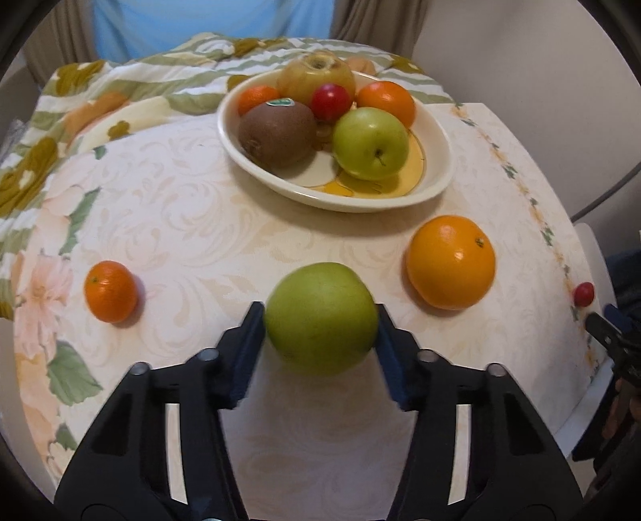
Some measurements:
| the green apple @ (321, 319) vs the point at (128, 321) nearer camera | The green apple @ (321, 319). |
| the point at (244, 66) vs the point at (498, 236) nearer camera | The point at (498, 236). |
| depth of the point at (419, 381) | 7 cm. |
| depth of the point at (401, 234) | 17 cm. |
| camera proximity the point at (344, 447) vs the point at (347, 85) | The point at (344, 447). |
| the green apple @ (321, 319)–the point at (344, 447) distance | 8 cm. |
